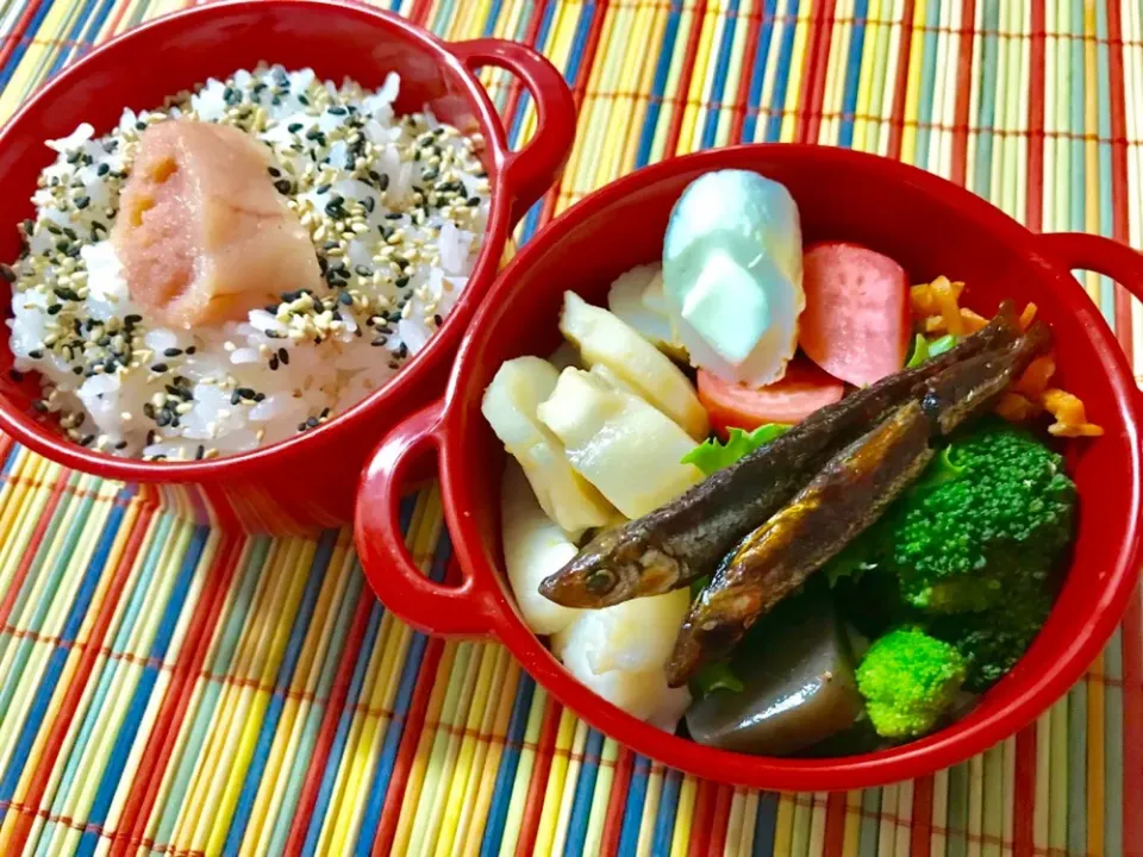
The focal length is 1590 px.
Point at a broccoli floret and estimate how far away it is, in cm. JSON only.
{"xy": [979, 521], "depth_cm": 28.2}
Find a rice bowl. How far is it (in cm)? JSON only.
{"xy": [286, 344], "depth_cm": 33.0}
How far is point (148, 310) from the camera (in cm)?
33.3
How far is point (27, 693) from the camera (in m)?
0.332
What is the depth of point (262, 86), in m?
0.365
